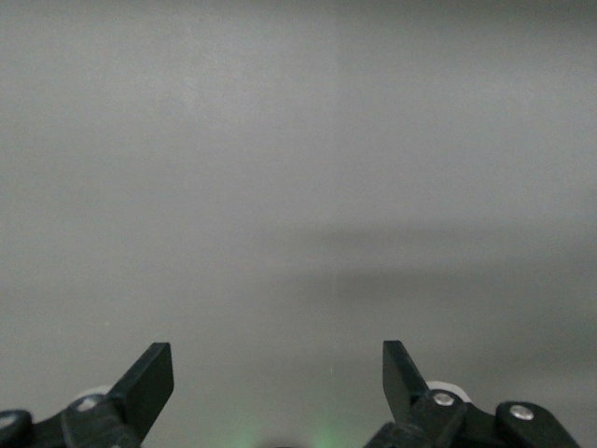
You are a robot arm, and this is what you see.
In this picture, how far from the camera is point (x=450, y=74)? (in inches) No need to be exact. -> about 21 in
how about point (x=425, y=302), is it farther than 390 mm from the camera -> yes
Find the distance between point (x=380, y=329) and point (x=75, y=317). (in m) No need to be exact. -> about 0.51 m
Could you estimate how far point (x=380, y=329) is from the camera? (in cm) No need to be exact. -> about 62 cm
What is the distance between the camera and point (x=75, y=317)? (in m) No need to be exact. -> about 0.59 m
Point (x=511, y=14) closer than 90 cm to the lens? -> yes
